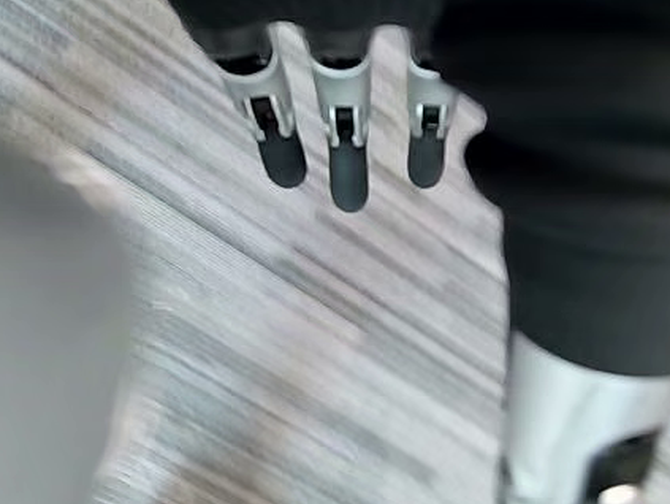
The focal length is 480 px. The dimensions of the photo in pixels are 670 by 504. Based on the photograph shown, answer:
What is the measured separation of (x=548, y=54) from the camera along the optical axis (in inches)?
3.09

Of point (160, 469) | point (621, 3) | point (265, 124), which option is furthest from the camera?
point (160, 469)

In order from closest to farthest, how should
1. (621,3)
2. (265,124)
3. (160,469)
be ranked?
(621,3), (265,124), (160,469)

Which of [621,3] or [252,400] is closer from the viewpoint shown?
[621,3]

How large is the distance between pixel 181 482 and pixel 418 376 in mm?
288

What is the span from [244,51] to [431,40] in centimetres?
4.5

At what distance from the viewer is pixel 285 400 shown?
21.73 inches

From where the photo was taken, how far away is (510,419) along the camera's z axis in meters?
0.104

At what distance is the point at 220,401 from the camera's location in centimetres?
54.2

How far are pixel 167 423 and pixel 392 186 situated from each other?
0.373 metres

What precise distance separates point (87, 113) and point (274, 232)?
223 mm

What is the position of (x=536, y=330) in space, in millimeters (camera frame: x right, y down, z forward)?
(39, 15, 89)

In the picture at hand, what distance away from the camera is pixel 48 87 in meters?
0.549

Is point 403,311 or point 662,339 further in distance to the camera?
point 403,311

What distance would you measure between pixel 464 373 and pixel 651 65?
0.563 m

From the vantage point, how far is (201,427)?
53.6cm

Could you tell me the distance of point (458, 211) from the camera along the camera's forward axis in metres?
0.612

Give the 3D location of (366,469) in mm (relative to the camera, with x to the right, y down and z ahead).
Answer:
(38, 258, 555)

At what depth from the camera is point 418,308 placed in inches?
23.08

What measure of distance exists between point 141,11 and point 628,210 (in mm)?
621

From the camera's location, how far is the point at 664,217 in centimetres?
6.9

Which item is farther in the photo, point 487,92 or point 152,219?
point 152,219

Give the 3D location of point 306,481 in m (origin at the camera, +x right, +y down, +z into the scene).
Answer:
(-0.032, 0.262, 0.545)
